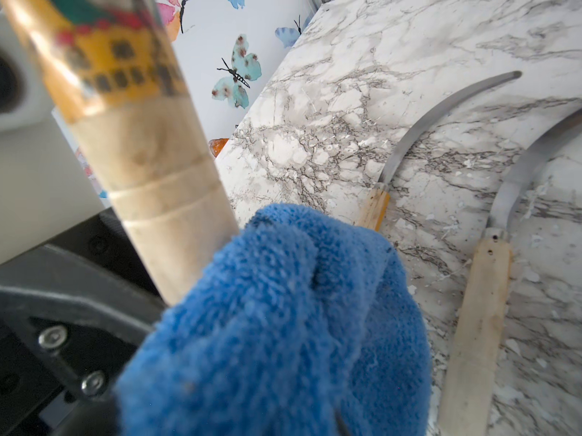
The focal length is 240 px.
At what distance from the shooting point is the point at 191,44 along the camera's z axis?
502 millimetres

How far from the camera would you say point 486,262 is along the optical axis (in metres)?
0.187

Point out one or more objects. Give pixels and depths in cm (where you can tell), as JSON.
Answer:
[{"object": "yellow label", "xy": [122, 60]}, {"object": "blue rag", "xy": [280, 321]}, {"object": "raised sickle", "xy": [155, 196], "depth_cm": 4.1}]

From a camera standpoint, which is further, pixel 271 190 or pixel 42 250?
pixel 271 190

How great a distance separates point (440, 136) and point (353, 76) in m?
0.188

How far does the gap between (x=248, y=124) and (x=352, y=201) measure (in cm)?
33.9

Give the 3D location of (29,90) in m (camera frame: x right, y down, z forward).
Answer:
(-0.080, -0.037, 0.068)

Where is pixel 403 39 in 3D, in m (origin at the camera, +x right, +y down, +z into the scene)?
(0.163, -0.244, 0.368)

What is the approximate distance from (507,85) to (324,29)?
0.389 m

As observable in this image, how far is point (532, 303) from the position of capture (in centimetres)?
18.1

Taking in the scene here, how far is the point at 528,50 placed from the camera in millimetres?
260

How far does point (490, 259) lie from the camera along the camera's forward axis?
7.35 inches

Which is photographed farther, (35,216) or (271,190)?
(271,190)

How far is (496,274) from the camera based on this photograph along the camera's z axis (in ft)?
0.595

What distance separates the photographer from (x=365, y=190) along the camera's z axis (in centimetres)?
29.4

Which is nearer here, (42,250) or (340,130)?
(42,250)

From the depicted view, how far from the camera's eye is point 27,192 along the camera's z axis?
0.267 ft

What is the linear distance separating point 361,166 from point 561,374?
226mm
